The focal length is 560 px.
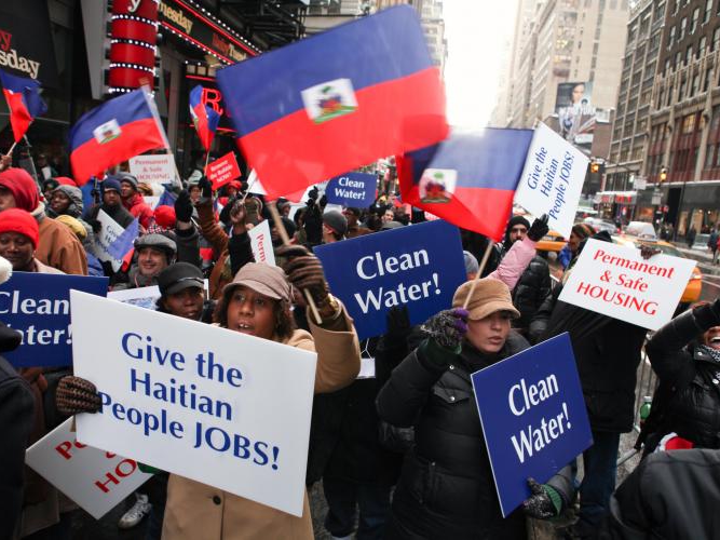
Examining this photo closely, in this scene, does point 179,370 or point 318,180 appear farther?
point 318,180

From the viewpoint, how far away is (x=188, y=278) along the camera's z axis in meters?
3.35

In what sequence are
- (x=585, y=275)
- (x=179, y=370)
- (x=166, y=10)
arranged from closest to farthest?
(x=179, y=370) < (x=585, y=275) < (x=166, y=10)

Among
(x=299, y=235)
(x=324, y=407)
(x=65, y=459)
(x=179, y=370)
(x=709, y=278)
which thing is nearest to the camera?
(x=179, y=370)

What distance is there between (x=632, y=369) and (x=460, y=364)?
175cm

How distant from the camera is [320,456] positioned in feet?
10.4

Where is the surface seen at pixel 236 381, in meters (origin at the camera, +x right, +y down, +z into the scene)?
(-0.45, 0.41, 2.03)

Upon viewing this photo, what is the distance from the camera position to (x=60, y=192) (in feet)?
19.6

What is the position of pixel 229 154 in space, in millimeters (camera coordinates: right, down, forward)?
(-2133, -1878, 9102)

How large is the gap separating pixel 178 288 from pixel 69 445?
1025mm

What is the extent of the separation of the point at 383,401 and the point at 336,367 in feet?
1.12

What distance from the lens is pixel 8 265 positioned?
6.34 ft

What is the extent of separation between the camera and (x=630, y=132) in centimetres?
7306

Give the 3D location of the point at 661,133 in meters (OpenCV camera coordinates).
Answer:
(33.39, -15.14, 61.24)

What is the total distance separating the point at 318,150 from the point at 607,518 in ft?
6.48

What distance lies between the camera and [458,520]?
8.04 feet

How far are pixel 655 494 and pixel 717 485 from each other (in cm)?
16

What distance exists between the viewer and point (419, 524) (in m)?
2.52

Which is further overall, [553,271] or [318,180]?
[553,271]

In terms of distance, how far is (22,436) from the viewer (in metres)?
1.80

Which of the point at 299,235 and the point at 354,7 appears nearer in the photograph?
the point at 299,235

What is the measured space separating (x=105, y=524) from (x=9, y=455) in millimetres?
2359

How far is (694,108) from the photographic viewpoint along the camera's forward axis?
52938 mm
